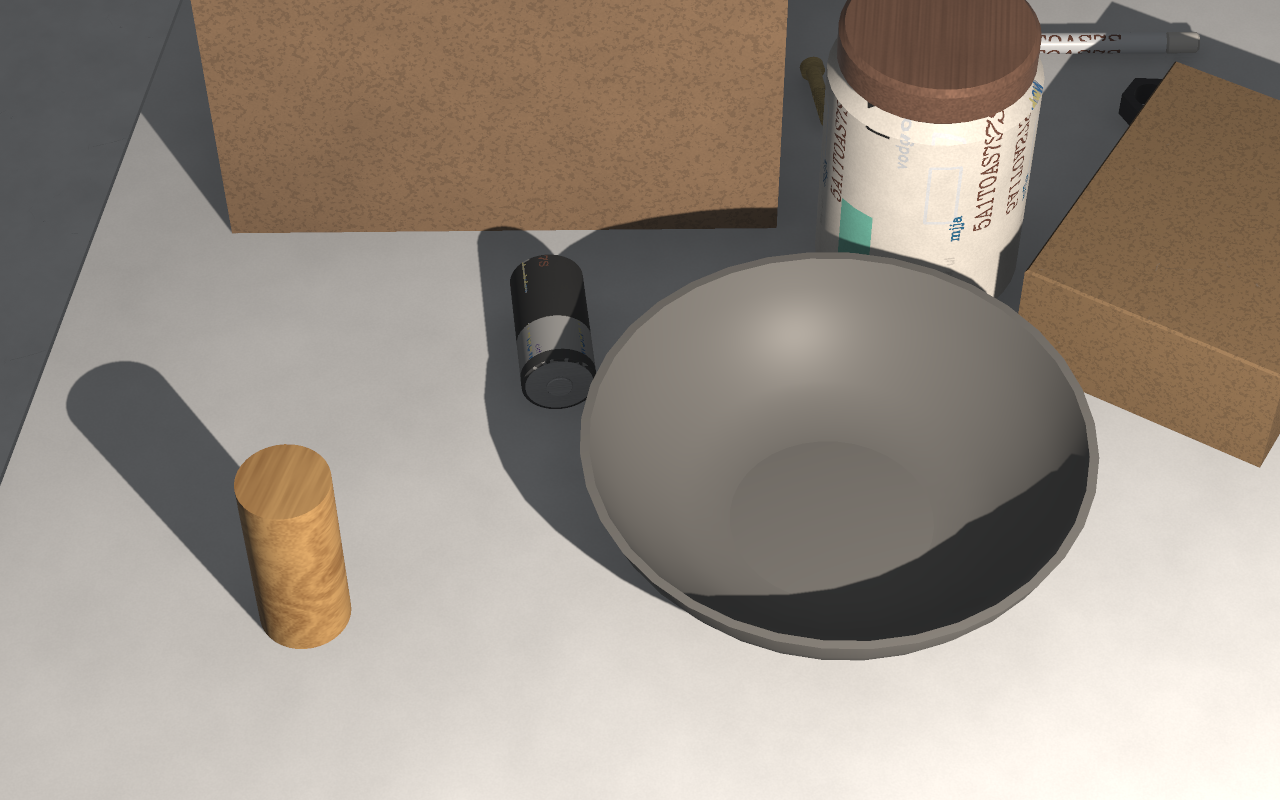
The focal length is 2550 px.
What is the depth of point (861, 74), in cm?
83.2
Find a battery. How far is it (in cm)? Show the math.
Position in the image: (552, 331)
Edge pixels: (544, 255), (561, 408)
Apparent span = sqrt((561 - 544)^2 + (408 - 255)^2) = 154 px
Actual span ≈ 5.6 cm
Depth = focal length * actual span / apparent span = 2550 * 5.6 / 154 = 92.7 cm
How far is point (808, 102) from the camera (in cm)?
98.2
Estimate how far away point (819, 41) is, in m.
1.01
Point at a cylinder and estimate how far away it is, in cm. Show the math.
Position in the image: (293, 545)
Edge pixels: (247, 555), (340, 537)
Apparent span = sqrt((340 - 247)^2 + (555 - 537)^2) = 95 px
Actual span ≈ 2.9 cm
Depth = focal length * actual span / apparent span = 2550 * 2.9 / 95 = 77.8 cm
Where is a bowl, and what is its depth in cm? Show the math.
Position in the image: (839, 454)
Edge pixels: (581, 456), (1098, 456)
Apparent span = 1098 - 581 = 517 px
Actual span ≈ 16.3 cm
Depth = focal length * actual span / apparent span = 2550 * 16.3 / 517 = 80.4 cm
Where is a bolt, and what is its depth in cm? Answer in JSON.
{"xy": [816, 81], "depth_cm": 97.9}
